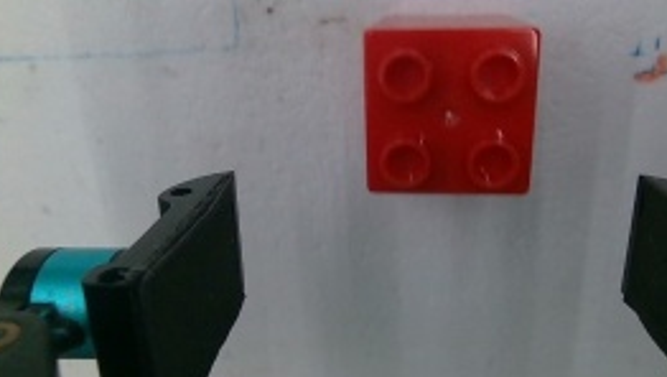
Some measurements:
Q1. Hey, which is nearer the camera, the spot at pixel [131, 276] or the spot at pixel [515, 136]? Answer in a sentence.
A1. For the spot at pixel [131, 276] versus the spot at pixel [515, 136], closer to the camera is the spot at pixel [131, 276].

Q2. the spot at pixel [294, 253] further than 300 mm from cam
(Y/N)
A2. N.

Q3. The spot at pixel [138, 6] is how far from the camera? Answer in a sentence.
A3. Measured from the camera, the spot at pixel [138, 6] is 142 mm away.

